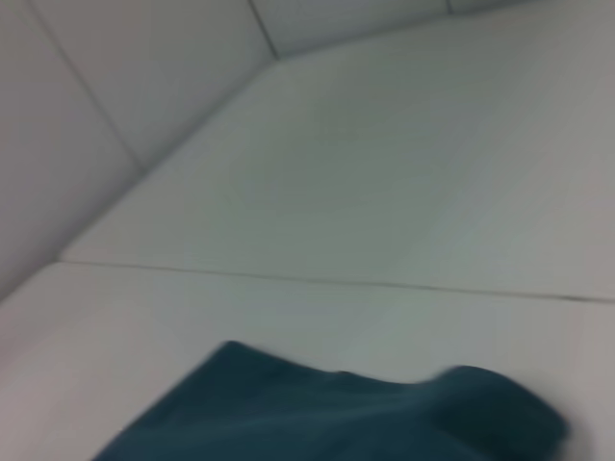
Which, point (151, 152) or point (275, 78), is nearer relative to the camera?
point (151, 152)

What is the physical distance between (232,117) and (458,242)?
2.258ft

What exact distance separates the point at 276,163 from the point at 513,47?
1.152ft

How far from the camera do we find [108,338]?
0.613 meters

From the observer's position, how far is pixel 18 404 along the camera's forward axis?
22.81 inches

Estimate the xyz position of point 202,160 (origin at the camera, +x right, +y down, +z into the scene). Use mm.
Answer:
(-172, -116, 961)

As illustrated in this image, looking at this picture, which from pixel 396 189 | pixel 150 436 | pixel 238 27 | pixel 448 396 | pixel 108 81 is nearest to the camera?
pixel 448 396

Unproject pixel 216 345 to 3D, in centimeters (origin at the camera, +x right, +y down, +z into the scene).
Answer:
(-8.0, 10.2, 51.5)

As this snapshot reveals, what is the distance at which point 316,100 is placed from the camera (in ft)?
3.131

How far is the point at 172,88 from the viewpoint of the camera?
101.8 centimetres

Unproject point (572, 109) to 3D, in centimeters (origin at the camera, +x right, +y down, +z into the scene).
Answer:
(26.5, -12.2, 58.8)

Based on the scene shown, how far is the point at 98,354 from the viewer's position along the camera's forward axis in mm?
592

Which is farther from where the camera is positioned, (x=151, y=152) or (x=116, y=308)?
(x=151, y=152)

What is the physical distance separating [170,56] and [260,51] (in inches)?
8.05

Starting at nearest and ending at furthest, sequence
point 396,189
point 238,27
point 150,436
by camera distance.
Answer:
point 150,436
point 396,189
point 238,27

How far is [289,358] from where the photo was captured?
0.457 meters

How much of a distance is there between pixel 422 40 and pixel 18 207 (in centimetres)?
67.4

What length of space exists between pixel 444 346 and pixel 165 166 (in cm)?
72.8

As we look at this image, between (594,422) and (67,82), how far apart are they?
83.7 centimetres

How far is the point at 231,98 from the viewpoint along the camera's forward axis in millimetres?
1111

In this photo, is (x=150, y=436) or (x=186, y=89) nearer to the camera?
(x=150, y=436)

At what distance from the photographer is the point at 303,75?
1108mm

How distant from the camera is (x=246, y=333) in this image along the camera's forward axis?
0.511 m
